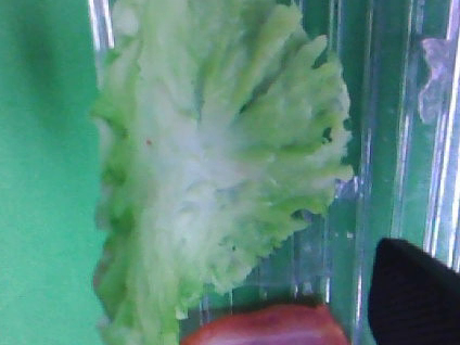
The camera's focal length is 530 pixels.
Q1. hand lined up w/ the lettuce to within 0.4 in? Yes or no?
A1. No

